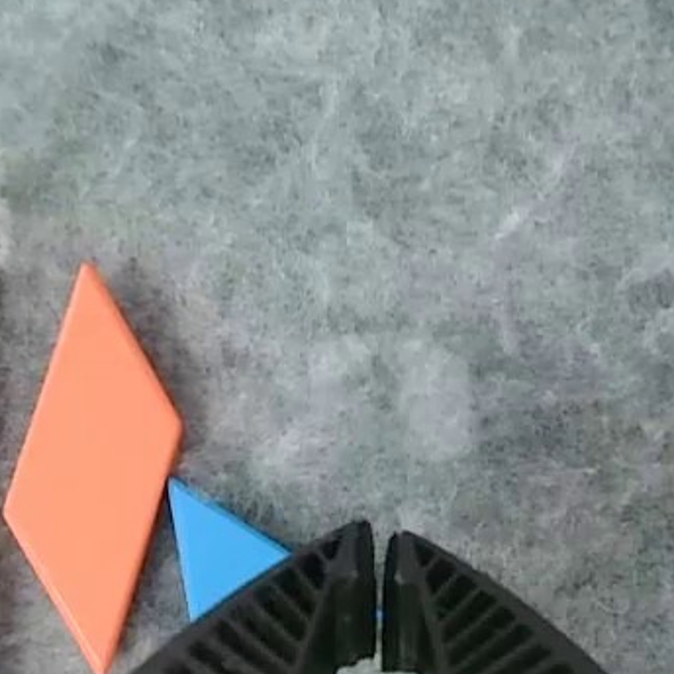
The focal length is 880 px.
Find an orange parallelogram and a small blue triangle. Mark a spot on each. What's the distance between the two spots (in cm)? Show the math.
Orange parallelogram: pixel (95, 461), depth ≈ 16.2 cm
Small blue triangle: pixel (220, 553), depth ≈ 16.3 cm
Gap in the image plane ≈ 2.8 cm
Depth gap = 16.3 - 16.2 = 0.1 cm
Straight-line distance = √(gap in the image plane² + depth gap²) = √(2.8² + 0.1²) = 2.8 cm
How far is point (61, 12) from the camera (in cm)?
17.4
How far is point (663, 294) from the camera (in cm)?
17.8
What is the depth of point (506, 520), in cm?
17.4
